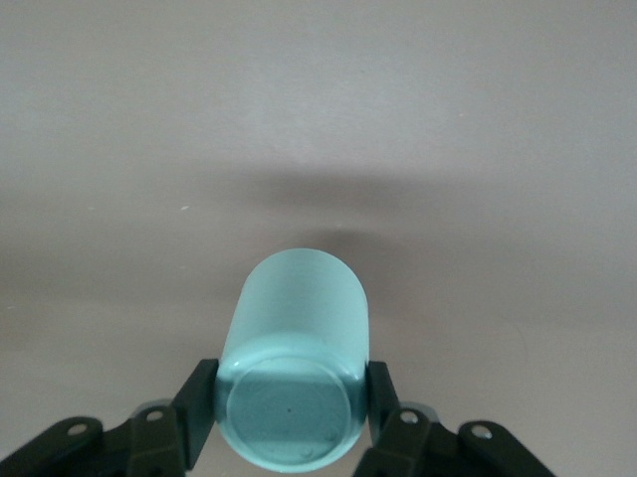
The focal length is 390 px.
Of the mint cup at (299, 318) and pixel (258, 154), which one is farther from the camera? Pixel (258, 154)
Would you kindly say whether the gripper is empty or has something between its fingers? The gripper has something between its fingers.
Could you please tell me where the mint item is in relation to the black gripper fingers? It is between the two black gripper fingers.
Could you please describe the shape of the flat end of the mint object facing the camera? Round, like a circle.
